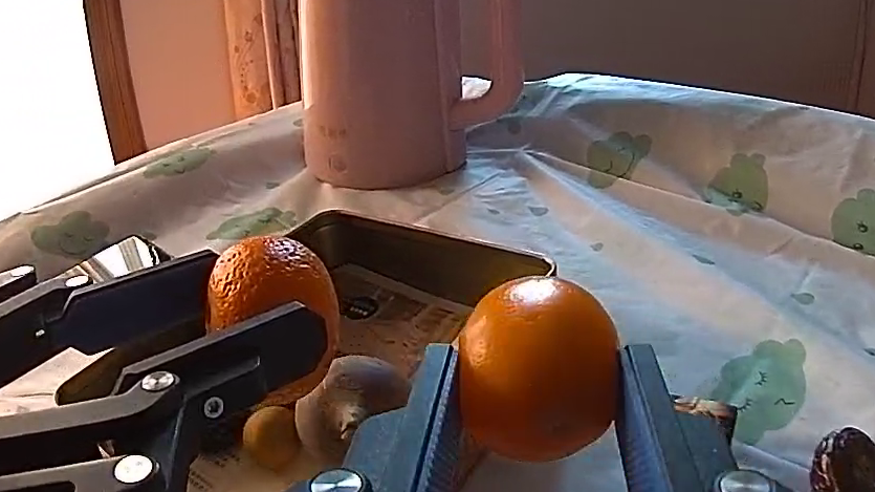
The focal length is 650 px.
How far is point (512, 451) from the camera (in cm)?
11.2
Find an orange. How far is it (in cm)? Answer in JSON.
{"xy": [539, 345], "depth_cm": 11.0}
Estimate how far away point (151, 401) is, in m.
0.103
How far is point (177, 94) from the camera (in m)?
1.024
